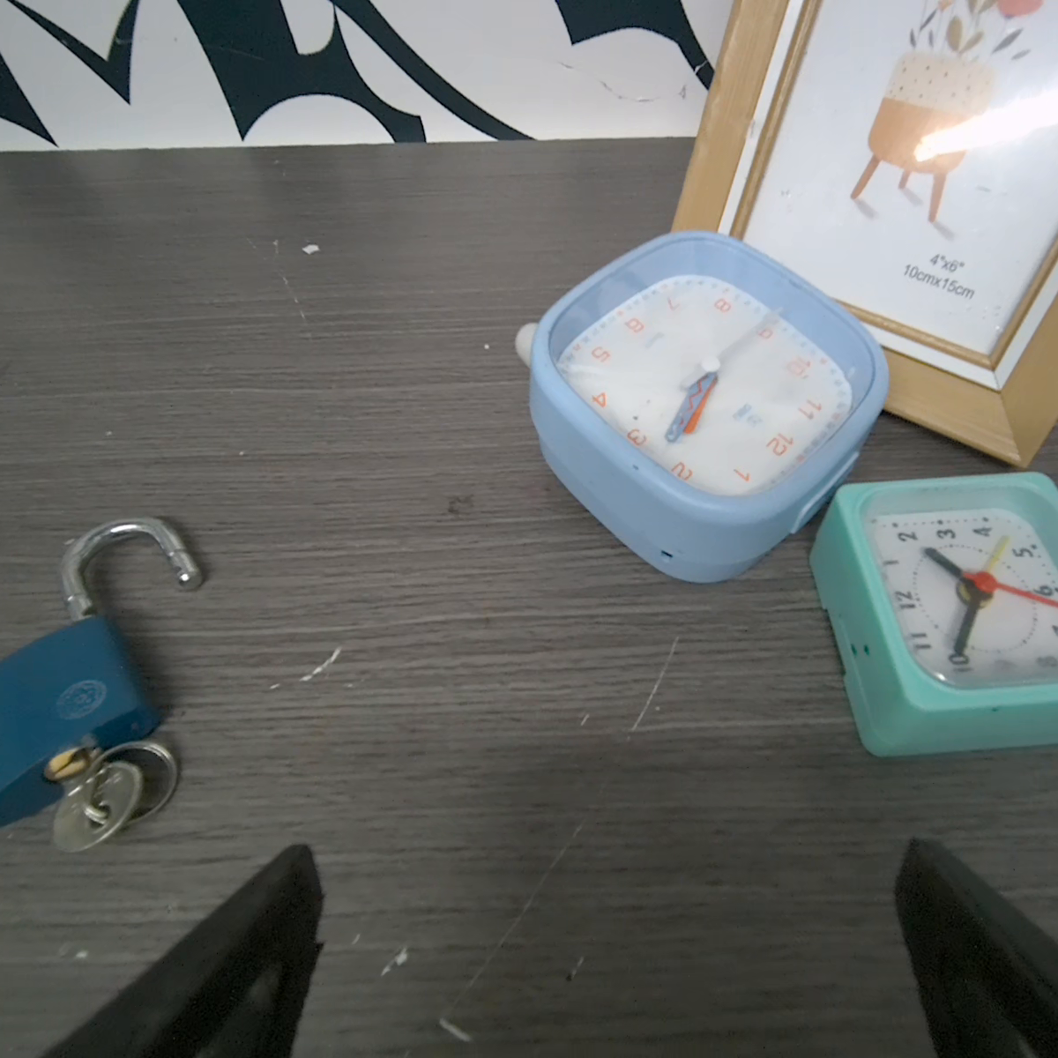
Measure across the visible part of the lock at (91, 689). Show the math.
True size ≈ 3.9 cm
Opposite edges: (33, 643), (148, 734)
Size in pixels = √((148 − 33)² + (734 − 643)²) = 147 px
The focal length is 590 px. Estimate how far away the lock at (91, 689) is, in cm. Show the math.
Distance = focal length × true size ÷ size in pixels = 590 × 3.9 ÷ 147 = 15.7 cm
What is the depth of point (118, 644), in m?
0.161
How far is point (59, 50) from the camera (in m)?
0.356
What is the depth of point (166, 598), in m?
0.179
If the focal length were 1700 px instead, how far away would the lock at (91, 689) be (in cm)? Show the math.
Distance = focal length × true size ÷ size in pixels = 1700 × 3.9 ÷ 147 = 45.1 cm
